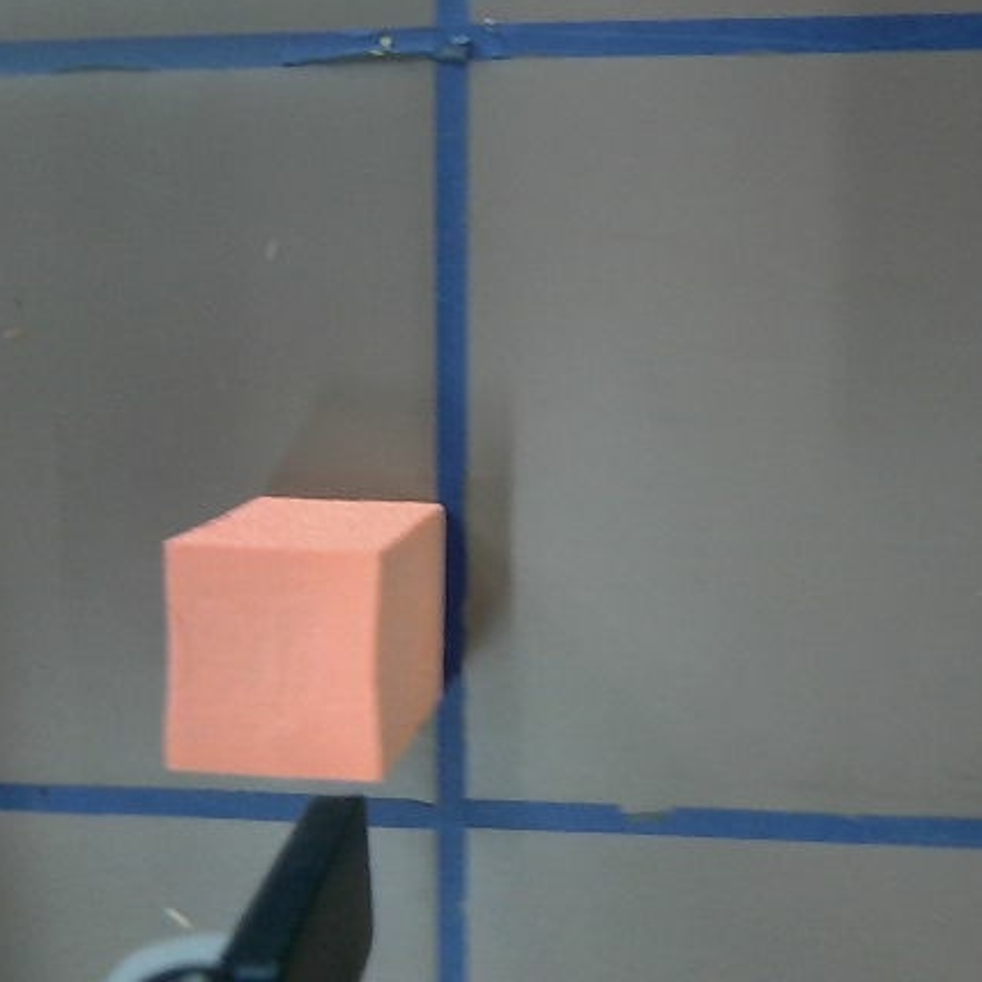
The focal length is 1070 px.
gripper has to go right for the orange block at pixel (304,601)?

no

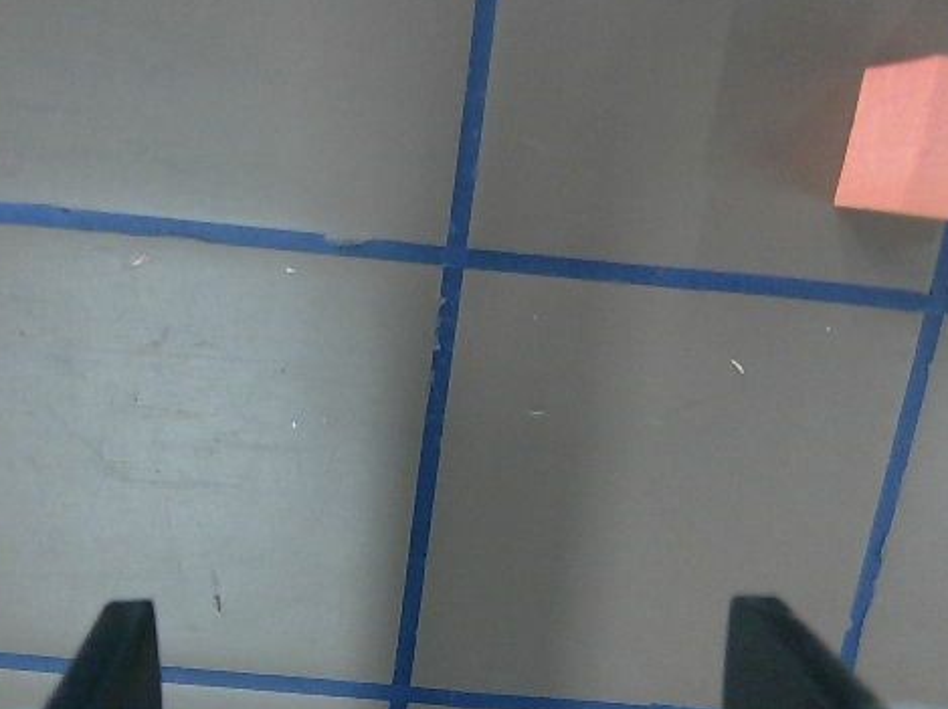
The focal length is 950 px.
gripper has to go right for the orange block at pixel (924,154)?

yes

